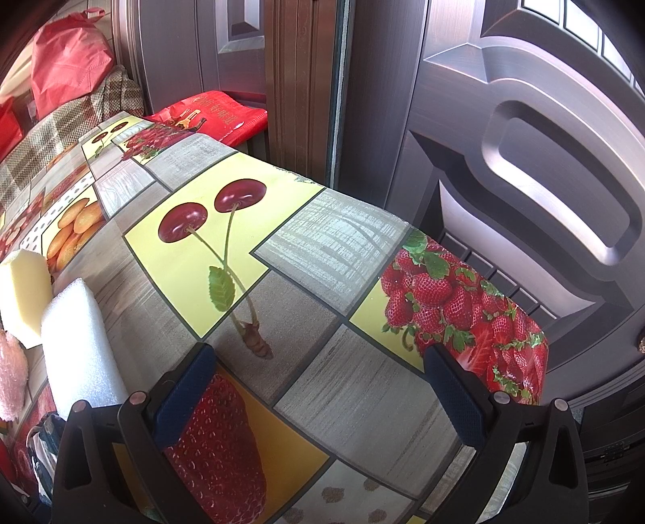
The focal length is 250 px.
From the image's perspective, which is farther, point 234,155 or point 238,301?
point 234,155

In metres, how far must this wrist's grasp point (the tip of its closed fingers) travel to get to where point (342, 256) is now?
0.047

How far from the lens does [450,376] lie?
0.079 meters

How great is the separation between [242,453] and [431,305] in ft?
0.374

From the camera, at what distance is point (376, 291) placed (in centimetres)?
12.4

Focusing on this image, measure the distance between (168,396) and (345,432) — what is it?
7.1cm

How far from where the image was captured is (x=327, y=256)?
5.36 inches

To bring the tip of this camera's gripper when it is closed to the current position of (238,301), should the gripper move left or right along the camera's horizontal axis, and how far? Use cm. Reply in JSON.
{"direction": "left", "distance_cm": 4.3}

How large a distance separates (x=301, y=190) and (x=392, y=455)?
0.543 feet

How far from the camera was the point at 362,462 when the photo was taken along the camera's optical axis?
82 millimetres

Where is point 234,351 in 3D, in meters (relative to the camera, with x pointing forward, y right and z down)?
(0.108, -0.040, 0.036)

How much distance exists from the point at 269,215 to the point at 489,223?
35.2 cm

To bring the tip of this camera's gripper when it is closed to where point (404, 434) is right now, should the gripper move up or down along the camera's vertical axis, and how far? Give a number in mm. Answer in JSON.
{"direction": "down", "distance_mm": 34}

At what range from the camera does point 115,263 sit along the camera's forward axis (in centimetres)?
13.4

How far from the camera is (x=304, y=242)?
0.466ft

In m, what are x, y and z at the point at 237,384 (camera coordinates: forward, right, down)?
(0.100, -0.037, 0.050)

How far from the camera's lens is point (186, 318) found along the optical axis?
116 mm

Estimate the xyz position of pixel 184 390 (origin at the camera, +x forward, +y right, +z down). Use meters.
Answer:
(0.075, -0.050, 0.043)

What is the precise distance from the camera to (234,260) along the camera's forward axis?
0.446 ft

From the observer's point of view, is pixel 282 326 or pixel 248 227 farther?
pixel 248 227

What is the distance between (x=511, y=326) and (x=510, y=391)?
0.039 meters

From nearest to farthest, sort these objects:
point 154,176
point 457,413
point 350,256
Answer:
point 457,413, point 350,256, point 154,176

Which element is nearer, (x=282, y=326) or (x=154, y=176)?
(x=282, y=326)

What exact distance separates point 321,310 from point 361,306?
0.065 ft

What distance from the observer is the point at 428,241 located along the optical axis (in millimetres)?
140

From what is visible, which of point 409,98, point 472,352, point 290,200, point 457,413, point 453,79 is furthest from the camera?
point 409,98

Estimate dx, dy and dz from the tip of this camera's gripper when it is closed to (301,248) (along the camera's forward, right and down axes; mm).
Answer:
(11, -11, -51)
